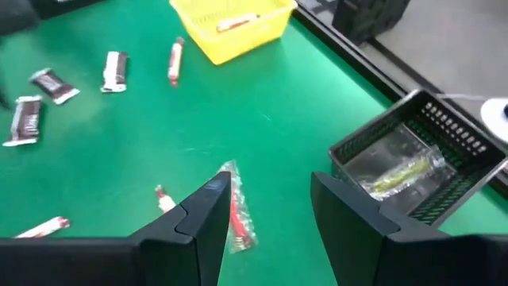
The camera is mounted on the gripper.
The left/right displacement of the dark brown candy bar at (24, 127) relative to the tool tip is 12 inches to the left.
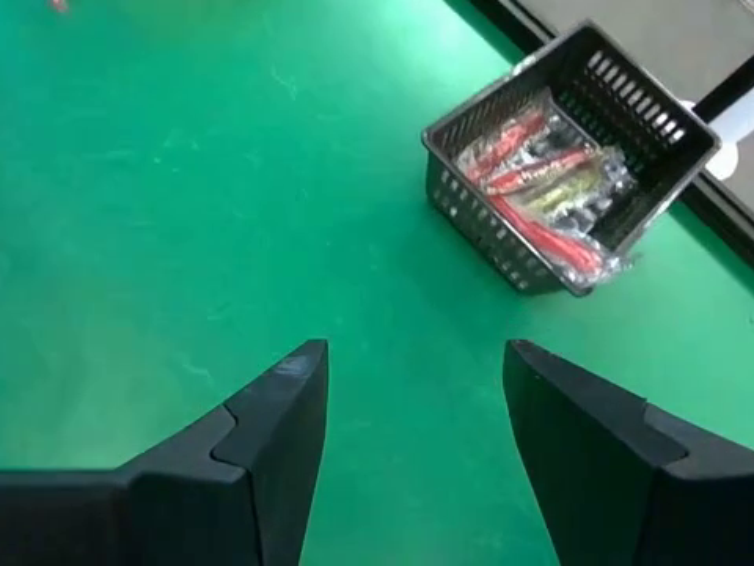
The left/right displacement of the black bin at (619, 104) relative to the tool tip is 5 inches to the right.
